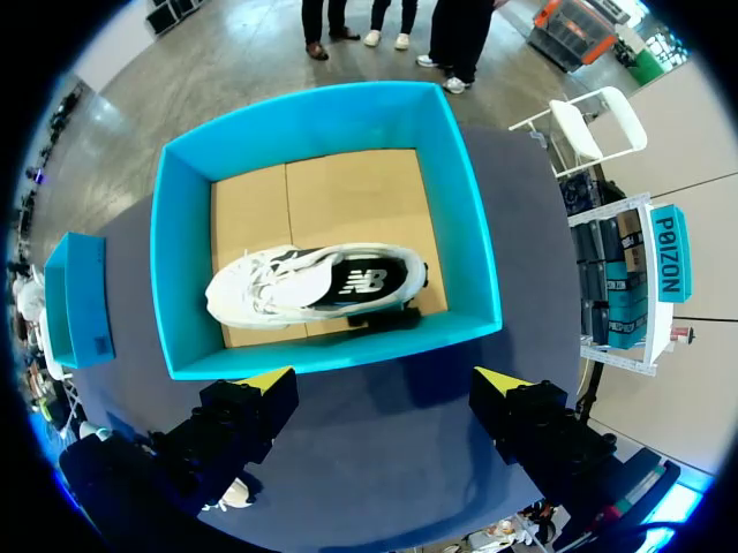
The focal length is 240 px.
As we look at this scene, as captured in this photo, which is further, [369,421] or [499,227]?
[499,227]

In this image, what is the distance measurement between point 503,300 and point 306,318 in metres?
0.308

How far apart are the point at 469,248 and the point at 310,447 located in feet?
1.296

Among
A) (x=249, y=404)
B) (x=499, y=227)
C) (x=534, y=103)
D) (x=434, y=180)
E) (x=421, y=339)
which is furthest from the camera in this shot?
(x=534, y=103)

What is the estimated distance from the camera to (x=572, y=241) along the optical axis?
0.397 m

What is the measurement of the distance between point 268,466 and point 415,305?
410 millimetres

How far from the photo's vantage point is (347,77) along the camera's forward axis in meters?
1.147

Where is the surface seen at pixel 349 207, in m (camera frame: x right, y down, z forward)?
(-0.052, -0.111, 0.344)

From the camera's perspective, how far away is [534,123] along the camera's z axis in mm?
1265

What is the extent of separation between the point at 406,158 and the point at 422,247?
0.148 m

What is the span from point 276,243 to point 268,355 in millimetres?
167

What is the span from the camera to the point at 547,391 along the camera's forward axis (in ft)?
0.239

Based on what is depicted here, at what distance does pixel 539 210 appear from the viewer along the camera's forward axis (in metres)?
0.386

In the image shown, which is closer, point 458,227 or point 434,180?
point 458,227

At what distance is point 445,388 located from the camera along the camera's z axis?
35.7cm

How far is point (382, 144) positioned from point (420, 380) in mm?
373

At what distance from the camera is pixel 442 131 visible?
0.244m

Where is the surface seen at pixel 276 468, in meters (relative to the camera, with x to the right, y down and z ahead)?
(-0.204, 0.347, 0.322)

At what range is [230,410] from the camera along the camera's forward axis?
6.1 centimetres

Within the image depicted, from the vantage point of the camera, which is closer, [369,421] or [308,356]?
[308,356]

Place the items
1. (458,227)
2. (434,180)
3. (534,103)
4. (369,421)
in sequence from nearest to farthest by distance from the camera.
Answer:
(458,227) → (434,180) → (369,421) → (534,103)

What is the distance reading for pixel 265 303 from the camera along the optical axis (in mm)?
241

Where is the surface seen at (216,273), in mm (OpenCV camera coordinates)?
(-268, -15, 317)
